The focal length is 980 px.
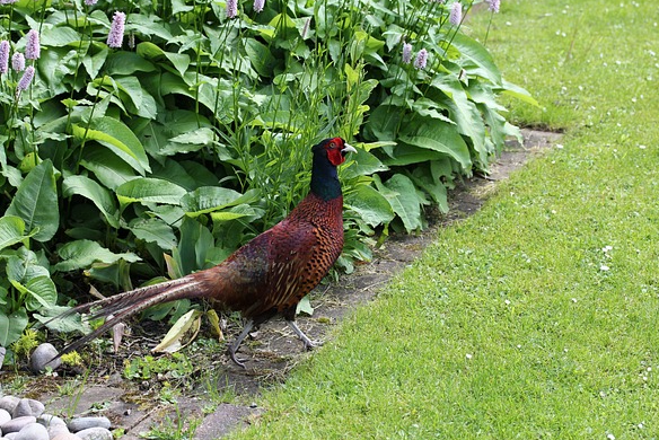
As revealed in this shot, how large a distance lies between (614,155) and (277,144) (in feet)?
9.90

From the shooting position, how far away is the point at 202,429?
3.96 meters

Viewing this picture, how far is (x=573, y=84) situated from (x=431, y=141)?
10.2 feet

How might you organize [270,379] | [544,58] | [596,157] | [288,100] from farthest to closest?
1. [544,58]
2. [596,157]
3. [288,100]
4. [270,379]

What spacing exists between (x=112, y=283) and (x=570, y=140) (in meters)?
4.00

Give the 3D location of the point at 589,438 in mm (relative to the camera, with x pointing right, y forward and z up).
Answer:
(1034, 3873, -868)

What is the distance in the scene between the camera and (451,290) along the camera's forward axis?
5.22 meters

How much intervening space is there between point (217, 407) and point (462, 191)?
10.1 feet

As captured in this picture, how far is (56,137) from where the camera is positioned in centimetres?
481

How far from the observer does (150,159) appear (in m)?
5.35

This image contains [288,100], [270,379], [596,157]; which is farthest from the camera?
[596,157]

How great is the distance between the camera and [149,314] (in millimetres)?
4887

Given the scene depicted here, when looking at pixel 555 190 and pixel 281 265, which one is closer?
pixel 281 265

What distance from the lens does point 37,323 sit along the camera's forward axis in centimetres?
456

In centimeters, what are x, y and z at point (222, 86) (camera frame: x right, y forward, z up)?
(-59, 542, 74)

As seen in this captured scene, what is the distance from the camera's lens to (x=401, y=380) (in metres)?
4.32

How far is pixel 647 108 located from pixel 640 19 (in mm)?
3624

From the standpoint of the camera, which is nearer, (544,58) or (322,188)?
(322,188)

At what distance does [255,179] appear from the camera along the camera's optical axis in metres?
5.15

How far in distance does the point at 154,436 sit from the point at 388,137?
2914 millimetres

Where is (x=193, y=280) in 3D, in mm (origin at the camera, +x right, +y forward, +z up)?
(-612, 4386, -272)

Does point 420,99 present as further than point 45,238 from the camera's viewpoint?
Yes

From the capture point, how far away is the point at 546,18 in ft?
37.1
